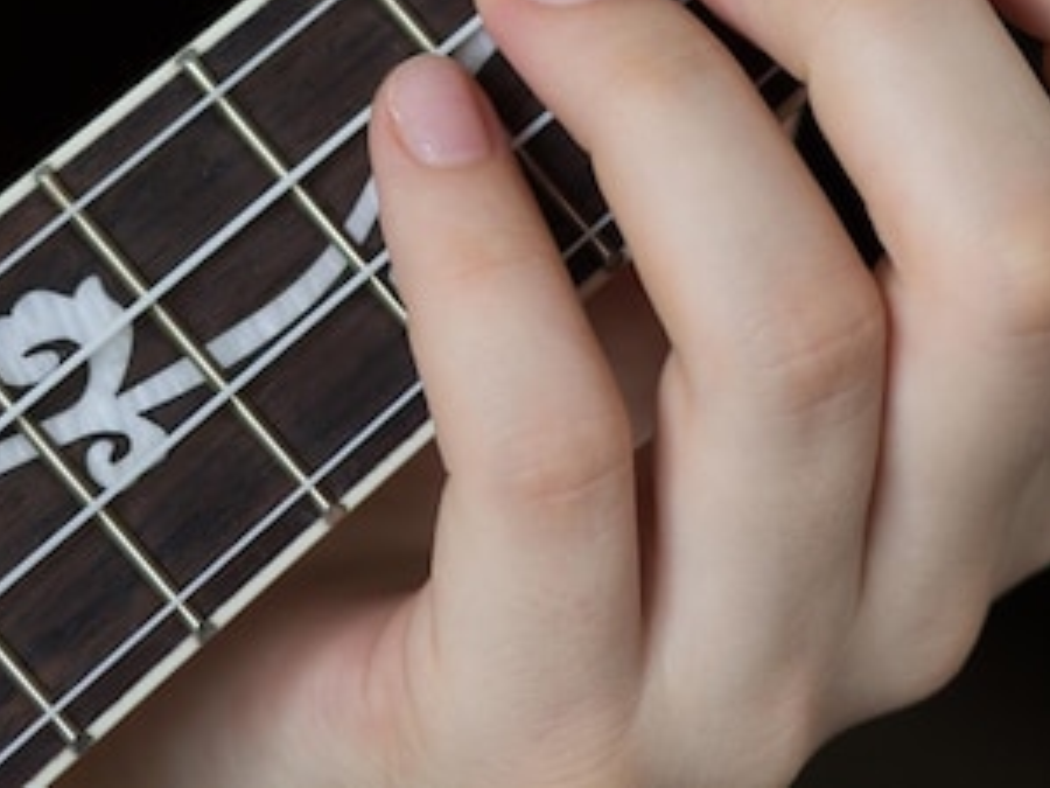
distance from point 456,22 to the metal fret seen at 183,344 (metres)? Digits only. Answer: 0.039
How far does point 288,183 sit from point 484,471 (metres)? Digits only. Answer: 0.032
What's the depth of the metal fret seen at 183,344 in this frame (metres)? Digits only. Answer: 0.332
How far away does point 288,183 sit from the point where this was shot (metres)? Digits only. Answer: 0.333
